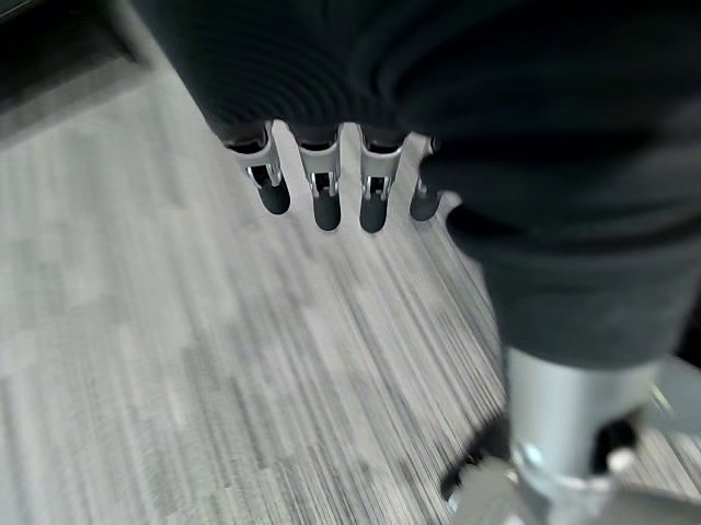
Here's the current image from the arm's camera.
**Question:** Depth to the spot at pixel (x=351, y=491), please. Answer in a sentence.
**Answer:** The spot at pixel (x=351, y=491) lies at roughly 54.7 cm from the camera.

**Question:** Is it more than 40 cm from the camera to the spot at pixel (x=412, y=399)? Yes or no?
**Answer:** Yes.

**Question:** How far back from the lens is the spot at pixel (x=324, y=167)? Answer in a sentence.
**Answer:** Measured from the camera, the spot at pixel (x=324, y=167) is 15.9 cm away.

**Question:** quick check: the spot at pixel (x=252, y=325) or the spot at pixel (x=544, y=467) closer to cam? Answer in a sentence.
**Answer:** Between the spot at pixel (x=252, y=325) and the spot at pixel (x=544, y=467), the lens is nearest to the spot at pixel (x=544, y=467).

**Question:** Would the spot at pixel (x=255, y=314) be more than 35 cm from the camera in this shot? Yes or no?
**Answer:** Yes.

**Question:** Say the depth of the spot at pixel (x=238, y=321). Answer in a sentence.
**Answer:** The distance between the lens and the spot at pixel (x=238, y=321) is 63.2 cm.

